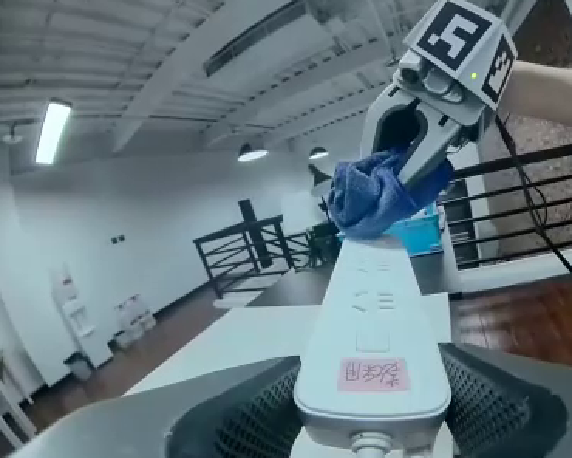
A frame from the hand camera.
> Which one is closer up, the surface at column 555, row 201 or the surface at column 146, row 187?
the surface at column 555, row 201
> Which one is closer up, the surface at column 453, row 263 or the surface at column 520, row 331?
the surface at column 453, row 263
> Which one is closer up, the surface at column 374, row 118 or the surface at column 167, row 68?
the surface at column 374, row 118
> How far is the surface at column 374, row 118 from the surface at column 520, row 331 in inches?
approx. 60.7 inches
